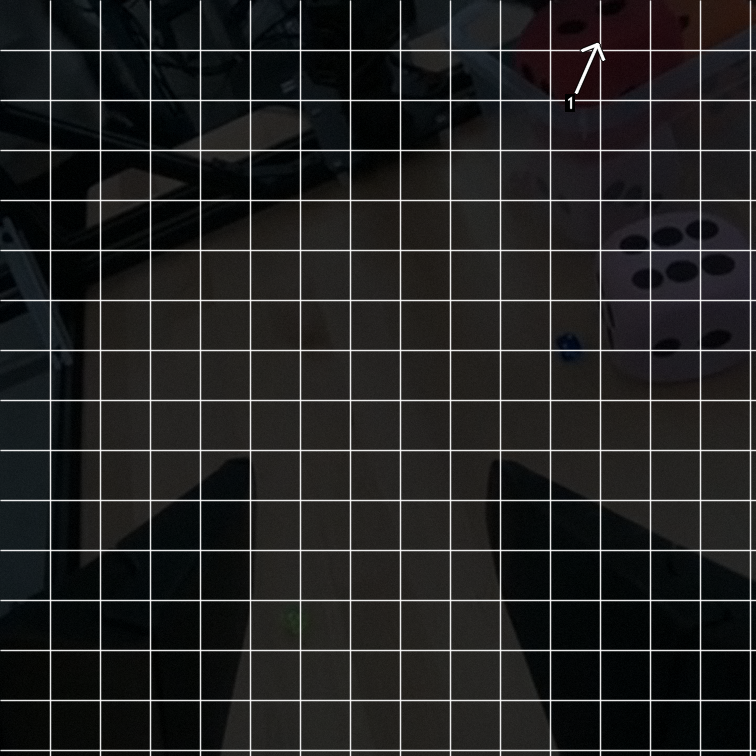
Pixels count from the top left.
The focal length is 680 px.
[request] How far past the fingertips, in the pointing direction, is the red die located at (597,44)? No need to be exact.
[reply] About 355 millimeters, forward only.
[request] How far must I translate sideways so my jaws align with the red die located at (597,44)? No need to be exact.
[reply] Something like 159 millimeters right.
